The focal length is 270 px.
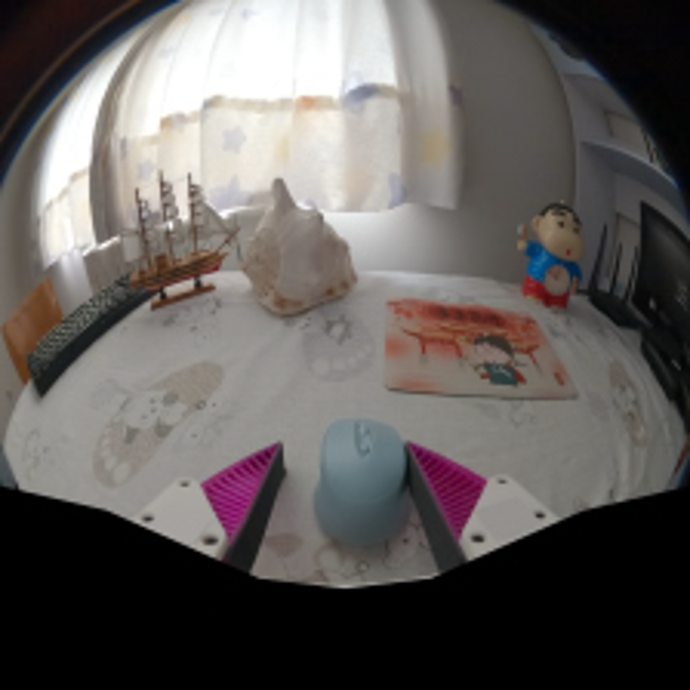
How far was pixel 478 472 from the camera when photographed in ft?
0.59

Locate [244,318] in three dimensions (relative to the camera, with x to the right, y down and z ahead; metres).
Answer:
(-0.142, -0.036, 0.363)

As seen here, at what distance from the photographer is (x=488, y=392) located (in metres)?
0.25

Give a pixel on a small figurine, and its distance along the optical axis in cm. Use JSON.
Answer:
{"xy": [552, 257], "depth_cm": 37.3}

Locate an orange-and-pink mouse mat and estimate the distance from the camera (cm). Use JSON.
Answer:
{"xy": [482, 346], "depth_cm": 31.9}

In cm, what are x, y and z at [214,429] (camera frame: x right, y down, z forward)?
(-11.7, 7.6, 21.1)

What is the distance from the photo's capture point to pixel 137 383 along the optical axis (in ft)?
0.80

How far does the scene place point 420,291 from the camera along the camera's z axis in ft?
1.46

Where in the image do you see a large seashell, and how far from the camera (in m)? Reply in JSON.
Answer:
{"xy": [297, 254], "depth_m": 0.342}

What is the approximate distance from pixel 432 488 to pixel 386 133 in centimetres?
60.4

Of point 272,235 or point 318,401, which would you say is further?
point 272,235

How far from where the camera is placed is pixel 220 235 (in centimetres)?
41.3

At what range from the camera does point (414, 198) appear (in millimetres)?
608

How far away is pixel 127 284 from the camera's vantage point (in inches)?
15.49

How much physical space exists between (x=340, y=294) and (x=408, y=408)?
0.23m

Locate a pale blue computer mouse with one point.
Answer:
(361, 478)

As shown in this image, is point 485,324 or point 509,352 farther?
point 485,324

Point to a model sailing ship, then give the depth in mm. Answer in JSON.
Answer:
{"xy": [177, 235], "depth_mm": 356}

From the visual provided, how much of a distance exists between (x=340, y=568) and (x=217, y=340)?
0.957ft

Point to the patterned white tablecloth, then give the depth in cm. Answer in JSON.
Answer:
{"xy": [186, 401], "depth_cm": 23.3}

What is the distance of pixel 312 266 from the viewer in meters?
0.35

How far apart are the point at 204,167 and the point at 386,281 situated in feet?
1.74
